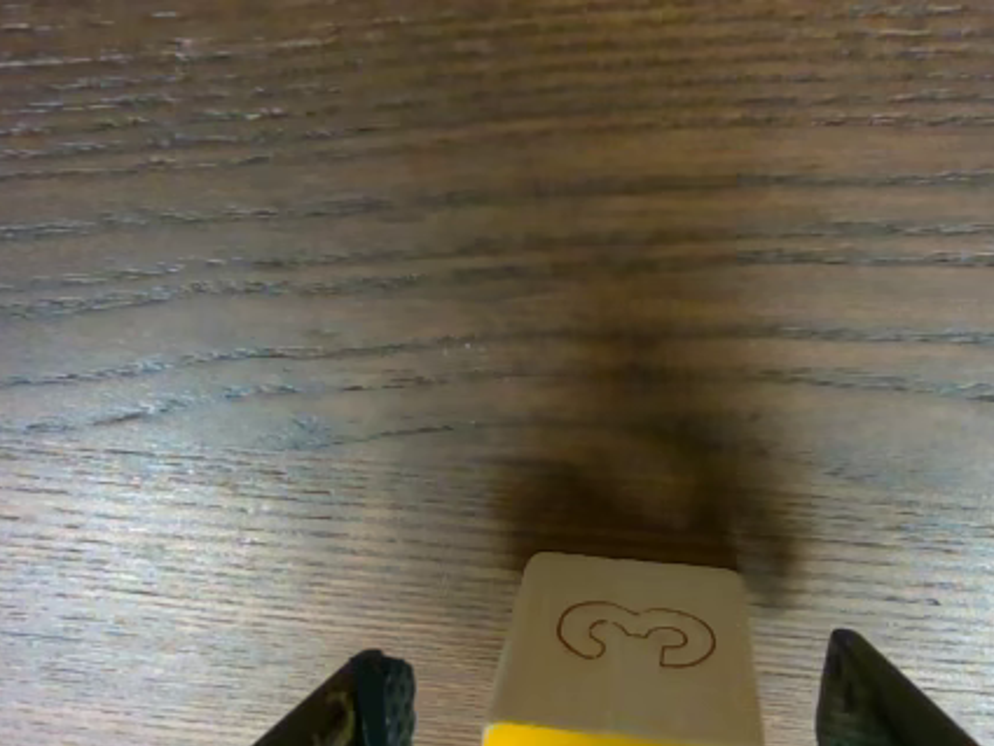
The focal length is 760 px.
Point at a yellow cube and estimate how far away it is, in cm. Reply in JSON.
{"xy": [625, 728], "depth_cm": 7.8}
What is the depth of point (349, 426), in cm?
10.1
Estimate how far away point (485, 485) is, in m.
0.102
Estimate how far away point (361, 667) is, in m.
0.088
